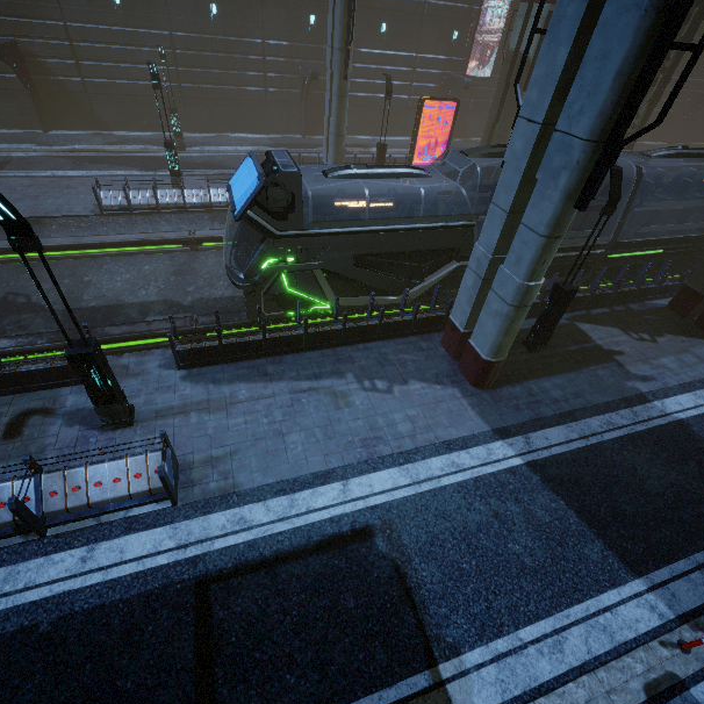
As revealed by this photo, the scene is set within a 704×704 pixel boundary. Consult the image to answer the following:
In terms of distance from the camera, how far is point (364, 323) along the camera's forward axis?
38.0 ft

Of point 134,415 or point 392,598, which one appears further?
point 134,415

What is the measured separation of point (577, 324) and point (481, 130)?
2940 cm

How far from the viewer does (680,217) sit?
59.2ft

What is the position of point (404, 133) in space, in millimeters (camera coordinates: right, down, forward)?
(4721, -19700, 32976)

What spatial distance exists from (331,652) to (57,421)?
796 cm

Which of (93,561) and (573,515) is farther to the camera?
(573,515)

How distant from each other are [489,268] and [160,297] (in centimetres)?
1212

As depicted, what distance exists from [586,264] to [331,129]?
1418 cm

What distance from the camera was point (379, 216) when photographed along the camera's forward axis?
1307cm

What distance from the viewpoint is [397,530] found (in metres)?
7.82

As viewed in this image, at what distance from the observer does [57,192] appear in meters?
18.1

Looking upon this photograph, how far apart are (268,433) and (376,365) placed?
3876 millimetres

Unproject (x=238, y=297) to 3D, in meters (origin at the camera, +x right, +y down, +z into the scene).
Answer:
(-4.61, -2.21, 14.98)

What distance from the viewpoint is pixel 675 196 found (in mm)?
16491

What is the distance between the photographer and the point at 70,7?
21.9 m

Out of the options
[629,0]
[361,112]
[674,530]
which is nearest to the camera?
[629,0]

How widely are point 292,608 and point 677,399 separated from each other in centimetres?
1243

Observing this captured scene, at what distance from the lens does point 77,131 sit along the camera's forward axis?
2558 centimetres

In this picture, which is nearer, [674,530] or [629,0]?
[629,0]

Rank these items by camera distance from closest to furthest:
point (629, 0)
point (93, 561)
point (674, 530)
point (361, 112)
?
point (629, 0)
point (93, 561)
point (674, 530)
point (361, 112)

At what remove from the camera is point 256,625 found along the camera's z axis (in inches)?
253

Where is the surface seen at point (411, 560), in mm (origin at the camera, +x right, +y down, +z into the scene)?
(1171, 4093, 7426)
